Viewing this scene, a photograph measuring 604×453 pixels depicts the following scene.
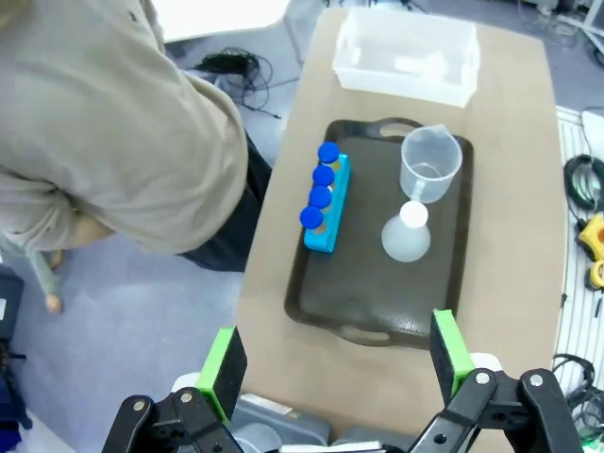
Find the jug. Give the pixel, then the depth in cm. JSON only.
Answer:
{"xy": [431, 167], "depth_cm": 61.3}

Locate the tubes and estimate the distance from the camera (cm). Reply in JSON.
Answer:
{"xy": [321, 189], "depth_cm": 51.7}

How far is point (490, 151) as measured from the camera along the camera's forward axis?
59.6 cm

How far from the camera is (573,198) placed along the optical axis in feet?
2.12

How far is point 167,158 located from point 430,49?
61.9cm

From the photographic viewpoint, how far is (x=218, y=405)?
0.329 feet

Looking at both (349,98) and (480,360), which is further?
(349,98)

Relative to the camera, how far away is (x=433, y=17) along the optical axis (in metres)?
0.62

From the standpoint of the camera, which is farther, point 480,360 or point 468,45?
point 468,45

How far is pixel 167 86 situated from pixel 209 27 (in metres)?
0.55

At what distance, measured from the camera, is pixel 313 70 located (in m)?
0.73

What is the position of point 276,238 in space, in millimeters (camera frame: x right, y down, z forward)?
(-53, 12, 639)

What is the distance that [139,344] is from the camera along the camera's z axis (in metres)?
1.62

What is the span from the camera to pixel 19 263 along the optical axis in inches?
79.88

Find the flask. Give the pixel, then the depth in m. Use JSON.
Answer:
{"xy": [406, 237], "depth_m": 0.488}

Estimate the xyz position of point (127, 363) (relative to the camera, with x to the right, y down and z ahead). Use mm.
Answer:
(-964, 719, 1608)

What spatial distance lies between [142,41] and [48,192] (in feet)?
0.83

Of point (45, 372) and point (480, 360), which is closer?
point (480, 360)

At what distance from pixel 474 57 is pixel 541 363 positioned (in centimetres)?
61.6

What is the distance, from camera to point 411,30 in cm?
67.2
